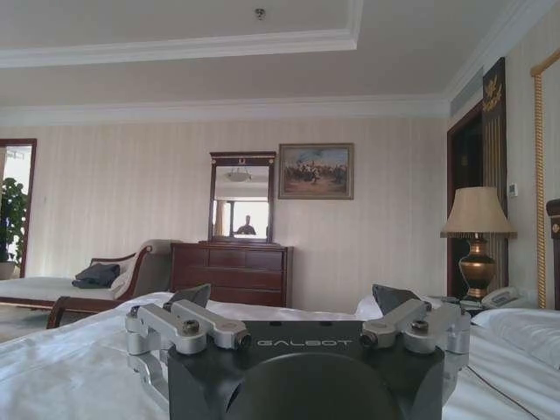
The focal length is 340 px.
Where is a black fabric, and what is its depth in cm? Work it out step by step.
Location: (98, 276)
Endpoints: (75, 276), (117, 276)
Size in pixels = 117 - 75 = 42 px
Physical size ≈ 42.6 cm
Distance from the camera = focal length · physical size / size in pixels = 340 · 42.6 / 42 = 344.9 cm
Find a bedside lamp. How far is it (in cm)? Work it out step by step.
Location: (477, 214)
Endpoints: (461, 189), (493, 275)
Size in pixels = √((493 - 461)² + (275 - 189)²) = 92 px
Physical size ≈ 57.0 cm
Distance from the camera = focal length · physical size / size in pixels = 340 · 57.0 / 92 = 210.7 cm
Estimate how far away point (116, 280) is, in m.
3.415
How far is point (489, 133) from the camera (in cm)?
251.3
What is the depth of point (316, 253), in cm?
363.2
